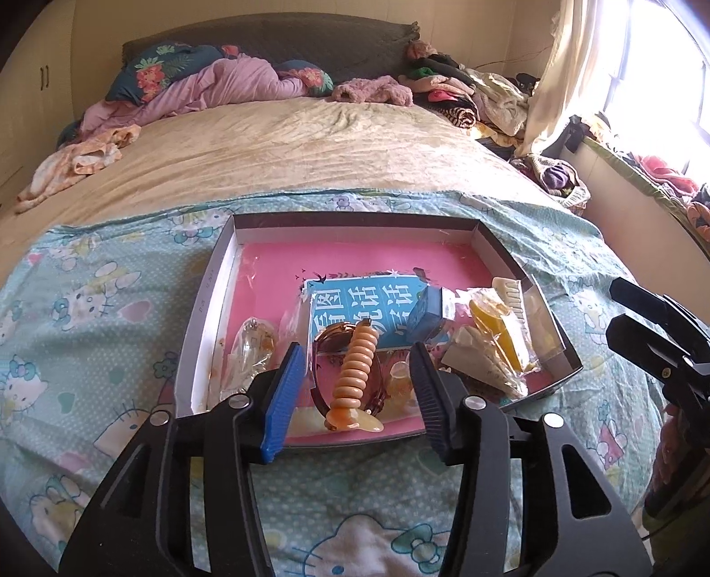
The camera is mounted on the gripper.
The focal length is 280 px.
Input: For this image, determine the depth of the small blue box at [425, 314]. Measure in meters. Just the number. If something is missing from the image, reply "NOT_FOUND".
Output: 0.191
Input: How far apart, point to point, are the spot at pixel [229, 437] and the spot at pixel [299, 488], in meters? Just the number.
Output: 0.110
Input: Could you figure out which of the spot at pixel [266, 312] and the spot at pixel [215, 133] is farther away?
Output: spot at pixel [215, 133]
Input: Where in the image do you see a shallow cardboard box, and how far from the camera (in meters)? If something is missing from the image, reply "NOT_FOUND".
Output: [208, 307], 0.196 meters
